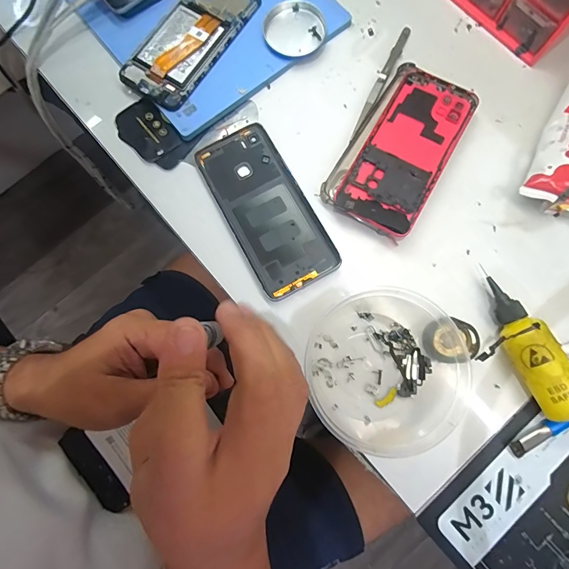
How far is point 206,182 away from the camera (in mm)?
343

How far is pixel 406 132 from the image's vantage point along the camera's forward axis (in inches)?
13.40

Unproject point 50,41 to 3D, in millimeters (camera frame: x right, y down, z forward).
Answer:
(-238, -248, 362)

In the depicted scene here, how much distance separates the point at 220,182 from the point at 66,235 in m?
1.029

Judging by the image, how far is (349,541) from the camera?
482mm

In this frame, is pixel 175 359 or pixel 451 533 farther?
pixel 451 533

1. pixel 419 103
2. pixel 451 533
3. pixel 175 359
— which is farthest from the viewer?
pixel 419 103

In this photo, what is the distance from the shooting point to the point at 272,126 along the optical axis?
14.01 inches

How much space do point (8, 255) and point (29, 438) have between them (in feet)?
3.750

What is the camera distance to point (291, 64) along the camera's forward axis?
364 mm

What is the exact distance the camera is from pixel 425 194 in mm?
325

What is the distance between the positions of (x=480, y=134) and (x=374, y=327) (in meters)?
0.219

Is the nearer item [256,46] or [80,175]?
[256,46]

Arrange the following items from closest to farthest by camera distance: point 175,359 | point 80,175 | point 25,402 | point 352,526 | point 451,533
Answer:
point 175,359 → point 25,402 → point 451,533 → point 352,526 → point 80,175

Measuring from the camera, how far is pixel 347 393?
0.310 metres

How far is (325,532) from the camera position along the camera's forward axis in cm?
48.1

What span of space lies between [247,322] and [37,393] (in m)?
0.185

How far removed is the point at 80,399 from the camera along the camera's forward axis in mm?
242

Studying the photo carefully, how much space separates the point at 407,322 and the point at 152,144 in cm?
29.8

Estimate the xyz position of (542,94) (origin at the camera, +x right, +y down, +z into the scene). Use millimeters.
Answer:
(265, -196, 366)

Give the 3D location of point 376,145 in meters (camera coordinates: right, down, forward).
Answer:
(0.088, -0.132, 0.337)

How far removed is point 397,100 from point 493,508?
372mm

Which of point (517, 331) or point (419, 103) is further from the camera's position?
point (419, 103)
